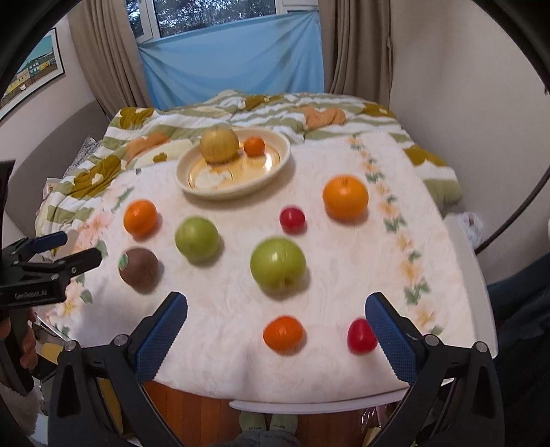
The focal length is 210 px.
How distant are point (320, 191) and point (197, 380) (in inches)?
11.37

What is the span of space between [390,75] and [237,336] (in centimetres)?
153.1

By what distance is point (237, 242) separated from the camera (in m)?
0.261

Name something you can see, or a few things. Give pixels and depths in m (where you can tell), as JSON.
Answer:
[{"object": "striped floral quilt", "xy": [145, 144], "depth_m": 0.801}, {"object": "small orange fruit", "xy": [284, 334], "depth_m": 0.163}, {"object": "white table", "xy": [471, 275]}]

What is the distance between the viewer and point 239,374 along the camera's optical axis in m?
0.167

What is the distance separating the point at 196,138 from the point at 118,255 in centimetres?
65.9

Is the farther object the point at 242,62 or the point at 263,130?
the point at 242,62

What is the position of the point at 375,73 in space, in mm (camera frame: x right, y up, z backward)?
(671, 1083, -985)

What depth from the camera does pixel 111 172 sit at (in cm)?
79.2

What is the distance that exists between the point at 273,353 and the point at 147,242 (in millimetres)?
238

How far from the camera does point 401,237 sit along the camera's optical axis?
241 millimetres

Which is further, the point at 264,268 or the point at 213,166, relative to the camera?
the point at 213,166

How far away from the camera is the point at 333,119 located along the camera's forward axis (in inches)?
32.37

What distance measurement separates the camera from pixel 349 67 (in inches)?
38.85

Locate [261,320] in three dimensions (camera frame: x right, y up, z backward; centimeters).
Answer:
(-1.4, -8.6, -20.1)

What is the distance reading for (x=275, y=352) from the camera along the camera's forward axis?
180 mm

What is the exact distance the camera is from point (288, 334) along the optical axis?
0.535 ft

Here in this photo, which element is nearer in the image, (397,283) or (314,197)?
(397,283)
